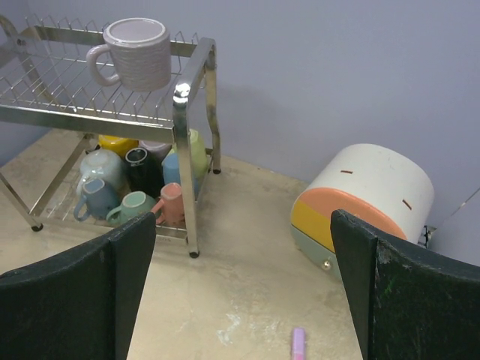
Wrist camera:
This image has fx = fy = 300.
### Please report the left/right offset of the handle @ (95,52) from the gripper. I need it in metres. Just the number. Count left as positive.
+0.226

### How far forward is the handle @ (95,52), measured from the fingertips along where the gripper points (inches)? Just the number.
13.9

